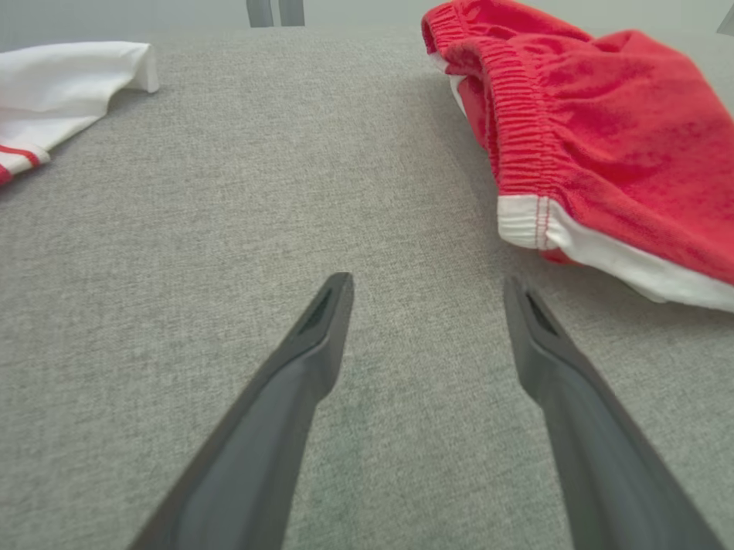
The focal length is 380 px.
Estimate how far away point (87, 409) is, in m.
0.113
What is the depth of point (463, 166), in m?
0.199
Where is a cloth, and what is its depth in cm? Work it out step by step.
Pixel: (649, 195)
Opposite edges: (621, 279), (702, 75)
Apparent span = √((702 - 621)² + (279 - 75)²) = 219 px
Physical span ≈ 7.1 cm
Depth = focal length · physical span / apparent span = 380 · 7.1 / 219 = 12.3 cm
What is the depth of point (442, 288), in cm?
15.3
